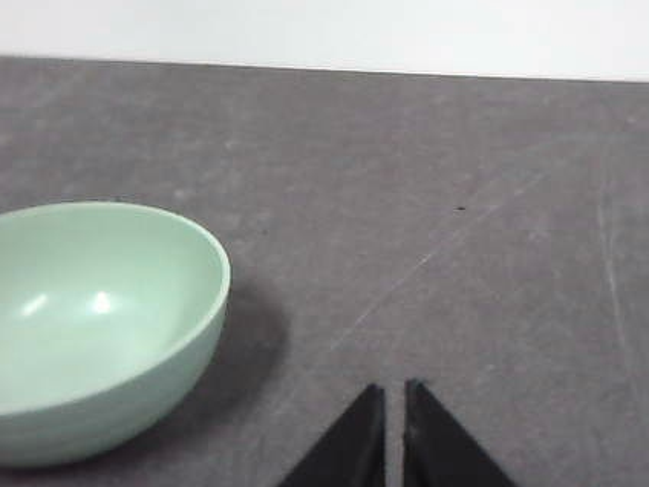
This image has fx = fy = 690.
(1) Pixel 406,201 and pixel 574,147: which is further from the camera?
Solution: pixel 574,147
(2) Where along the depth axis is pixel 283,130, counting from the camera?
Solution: 0.572 metres
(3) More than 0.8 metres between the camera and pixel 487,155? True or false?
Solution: false
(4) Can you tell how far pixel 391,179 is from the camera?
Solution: 0.494 metres
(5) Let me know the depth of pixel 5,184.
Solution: 0.484 metres
